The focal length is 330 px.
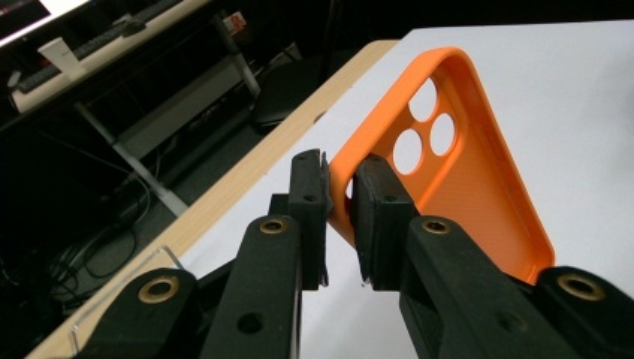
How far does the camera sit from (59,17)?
1217 mm

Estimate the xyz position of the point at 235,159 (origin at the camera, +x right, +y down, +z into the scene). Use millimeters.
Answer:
(-412, -103, 1645)

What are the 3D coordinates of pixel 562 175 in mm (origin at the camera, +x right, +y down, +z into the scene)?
(223, -4, 291)

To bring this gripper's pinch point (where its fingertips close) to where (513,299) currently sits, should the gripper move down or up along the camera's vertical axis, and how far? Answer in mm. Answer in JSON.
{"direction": "down", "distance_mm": 18}

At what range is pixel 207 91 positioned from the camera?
5.357ft

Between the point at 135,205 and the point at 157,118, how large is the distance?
496 mm

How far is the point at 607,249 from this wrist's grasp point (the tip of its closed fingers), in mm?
247

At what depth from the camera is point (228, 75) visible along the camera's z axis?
1674 mm

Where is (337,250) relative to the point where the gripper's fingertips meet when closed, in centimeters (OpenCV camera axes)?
(1.0, 6.8, 21.0)

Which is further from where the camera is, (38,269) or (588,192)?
(38,269)

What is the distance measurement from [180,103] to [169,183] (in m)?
0.423

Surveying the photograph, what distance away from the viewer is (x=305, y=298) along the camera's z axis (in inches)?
11.64

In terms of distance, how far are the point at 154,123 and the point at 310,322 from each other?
1.492 metres

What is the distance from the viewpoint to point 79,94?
0.851 metres

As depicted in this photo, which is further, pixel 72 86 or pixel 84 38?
pixel 84 38

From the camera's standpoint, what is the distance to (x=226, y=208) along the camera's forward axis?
1.463 ft

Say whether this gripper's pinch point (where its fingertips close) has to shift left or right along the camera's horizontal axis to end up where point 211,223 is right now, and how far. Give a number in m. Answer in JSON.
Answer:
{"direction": "left", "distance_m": 0.152}

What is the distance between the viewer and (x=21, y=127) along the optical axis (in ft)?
2.579

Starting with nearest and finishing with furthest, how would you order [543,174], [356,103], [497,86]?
1. [543,174]
2. [497,86]
3. [356,103]

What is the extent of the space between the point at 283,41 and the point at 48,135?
53.54 inches

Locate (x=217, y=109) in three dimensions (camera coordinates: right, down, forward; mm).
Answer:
(-649, -456, 2119)

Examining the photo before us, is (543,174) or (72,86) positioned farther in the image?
(72,86)

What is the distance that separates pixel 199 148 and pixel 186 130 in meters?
0.250

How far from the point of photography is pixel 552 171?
29.8 centimetres

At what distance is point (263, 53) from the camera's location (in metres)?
2.013

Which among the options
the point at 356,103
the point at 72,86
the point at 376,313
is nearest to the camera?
the point at 376,313

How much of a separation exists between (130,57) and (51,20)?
61.1cm
